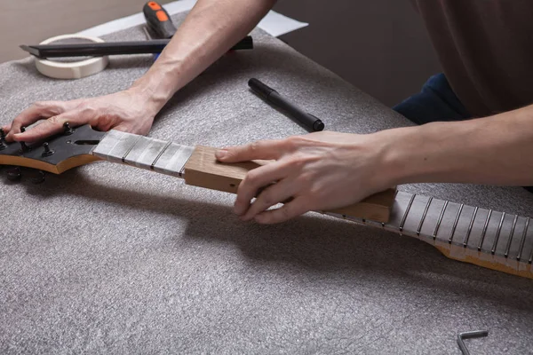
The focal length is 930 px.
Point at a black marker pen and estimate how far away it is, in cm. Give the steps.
Position in the image: (286, 106)
Opposite edges: (248, 81), (322, 130)
Apparent size = √((322 − 248)² + (130 − 81)²) = 89 px
Real size ≈ 12.2 cm
Depth = focal length × real size ÷ apparent size = 930 × 12.2 ÷ 89 = 127.5 cm
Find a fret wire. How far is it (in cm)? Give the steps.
Position in the image: (522, 240)
Opposite edges: (518, 260), (529, 217)
Apparent size = √((529 − 518)² + (260 − 217)²) = 44 px
Real size ≈ 4.9 cm
Depth = focal length × real size ÷ apparent size = 930 × 4.9 ÷ 44 = 103.6 cm
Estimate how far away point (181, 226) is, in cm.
112.4
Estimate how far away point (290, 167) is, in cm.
107.7
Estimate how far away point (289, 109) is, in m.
1.277
